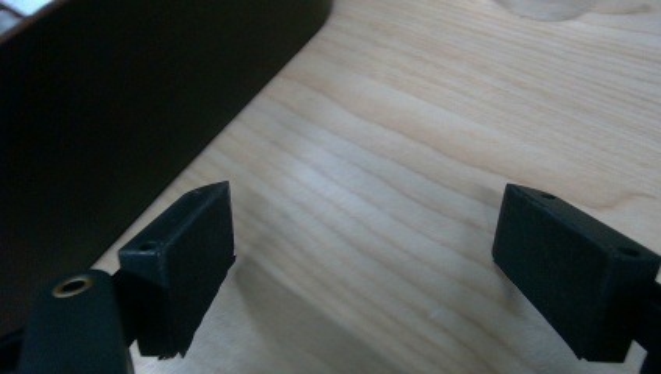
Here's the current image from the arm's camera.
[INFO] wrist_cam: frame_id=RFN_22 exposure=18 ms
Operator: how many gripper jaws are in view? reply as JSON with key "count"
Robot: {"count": 2}
Operator: Estimate, in the real 3D scene, the distance from the surface at (100, 123) to the surface at (304, 19). I need it in mm. A rough figure will do. Answer in a sentence.
Robot: The surface at (100, 123) and the surface at (304, 19) sit about 89 mm from each other.
Operator: Estimate the true distance between the tray wall near (131, 100) and the surface at (485, 94). I need it in mm. A rough figure will do. Answer in a sentence.
Robot: The surface at (485, 94) lies at a distance from the tray wall near (131, 100) of about 121 mm.
Operator: What is the distance between the camera and the tray wall near (131, 100) (mm)? A rough figure will do. Answer in a sentence.
Robot: From the viewpoint of this photo, the tray wall near (131, 100) is 93 mm away.
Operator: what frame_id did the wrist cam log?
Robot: The logged frame_id is RFN_22.
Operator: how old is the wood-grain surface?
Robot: Can't tell from a photo.
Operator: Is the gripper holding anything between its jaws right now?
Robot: No, there's nothing held between them.
Operator: What's the straight distance from the surface at (657, 228) over to the surface at (30, 66) (mm)? A rough figure will do. Answer in a sentence.
Robot: Going straight from the surface at (657, 228) to the surface at (30, 66) covers 168 mm.
